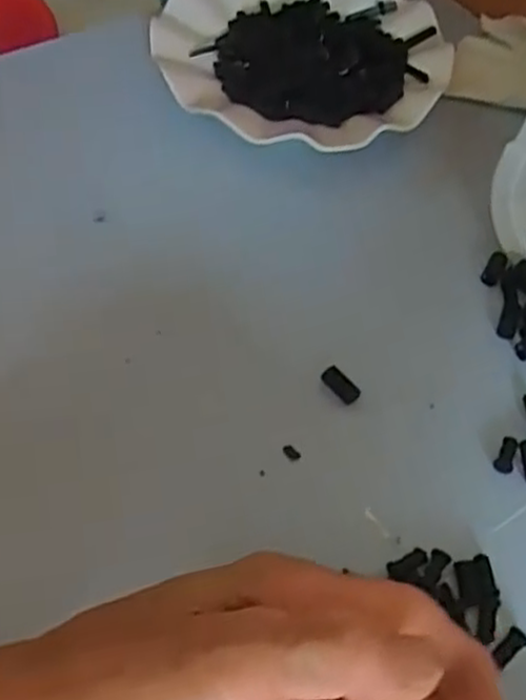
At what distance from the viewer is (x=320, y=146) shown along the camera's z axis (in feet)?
1.352

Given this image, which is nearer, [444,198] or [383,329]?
[383,329]

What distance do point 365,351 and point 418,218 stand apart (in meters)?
0.093

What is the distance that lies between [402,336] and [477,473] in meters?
0.071

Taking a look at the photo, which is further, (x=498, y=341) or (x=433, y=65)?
(x=433, y=65)

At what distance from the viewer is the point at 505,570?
0.304m

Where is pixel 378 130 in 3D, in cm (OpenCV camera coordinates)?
(6.4, -12.2, 41.8)

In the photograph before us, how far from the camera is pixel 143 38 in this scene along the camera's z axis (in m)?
0.430

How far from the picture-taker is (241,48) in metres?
0.469

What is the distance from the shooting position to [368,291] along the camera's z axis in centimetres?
36.9

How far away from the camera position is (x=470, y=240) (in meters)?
0.398

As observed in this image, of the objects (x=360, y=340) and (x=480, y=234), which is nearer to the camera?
(x=360, y=340)

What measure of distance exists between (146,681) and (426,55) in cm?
40.2

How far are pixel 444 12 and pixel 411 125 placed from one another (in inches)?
5.69

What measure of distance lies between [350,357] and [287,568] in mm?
141

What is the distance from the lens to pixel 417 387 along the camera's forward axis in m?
0.350

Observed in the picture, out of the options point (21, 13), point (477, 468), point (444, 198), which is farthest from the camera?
point (21, 13)

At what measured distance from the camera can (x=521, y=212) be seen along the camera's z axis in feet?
1.229

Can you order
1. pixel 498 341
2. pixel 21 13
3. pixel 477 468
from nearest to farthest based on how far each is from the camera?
pixel 477 468 → pixel 498 341 → pixel 21 13

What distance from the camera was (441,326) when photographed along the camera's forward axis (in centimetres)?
36.8

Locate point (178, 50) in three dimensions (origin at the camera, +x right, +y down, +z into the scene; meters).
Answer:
(-0.053, -0.186, 0.468)

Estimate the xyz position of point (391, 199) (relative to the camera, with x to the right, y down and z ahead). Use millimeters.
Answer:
(69, -81, 407)

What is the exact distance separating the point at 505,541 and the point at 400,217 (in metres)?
0.175
